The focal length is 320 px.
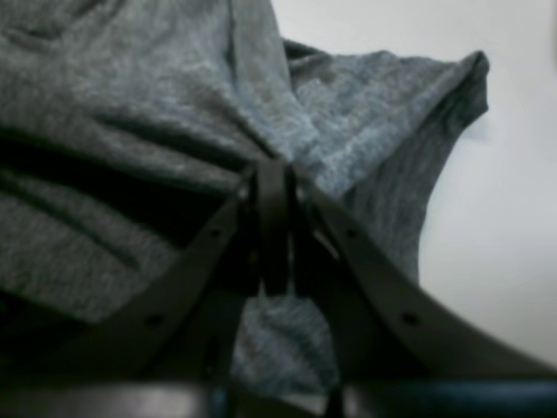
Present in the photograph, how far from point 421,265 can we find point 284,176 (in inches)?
4.50

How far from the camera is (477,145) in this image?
0.195 m

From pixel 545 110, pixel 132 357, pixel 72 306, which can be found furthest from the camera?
pixel 545 110

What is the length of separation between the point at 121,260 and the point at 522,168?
23.7cm

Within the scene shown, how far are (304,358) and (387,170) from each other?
106mm

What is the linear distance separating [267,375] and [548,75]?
25.8 centimetres

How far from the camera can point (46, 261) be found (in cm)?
15.4

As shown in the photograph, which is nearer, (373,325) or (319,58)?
(373,325)

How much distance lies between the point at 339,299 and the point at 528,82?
225 millimetres

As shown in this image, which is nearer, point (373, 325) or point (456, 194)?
point (373, 325)

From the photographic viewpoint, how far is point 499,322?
0.175 m

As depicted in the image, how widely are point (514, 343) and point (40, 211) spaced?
0.261 m

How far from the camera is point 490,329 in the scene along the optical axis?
6.85 inches

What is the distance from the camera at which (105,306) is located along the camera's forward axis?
151 millimetres

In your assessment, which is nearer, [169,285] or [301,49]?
[169,285]

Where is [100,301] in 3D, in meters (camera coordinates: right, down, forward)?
(-0.084, 0.043, 0.152)

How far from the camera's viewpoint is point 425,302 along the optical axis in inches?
2.38

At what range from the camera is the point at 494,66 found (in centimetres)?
20.7

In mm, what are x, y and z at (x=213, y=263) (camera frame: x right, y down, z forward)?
(-15, 12, 72)

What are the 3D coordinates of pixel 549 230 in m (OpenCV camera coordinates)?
(0.164, 0.013, 0.187)

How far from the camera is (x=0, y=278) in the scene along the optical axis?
0.500 ft

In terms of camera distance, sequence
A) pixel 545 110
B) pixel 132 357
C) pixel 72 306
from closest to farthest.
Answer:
pixel 132 357, pixel 72 306, pixel 545 110

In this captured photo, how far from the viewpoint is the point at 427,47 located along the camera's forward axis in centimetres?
20.7
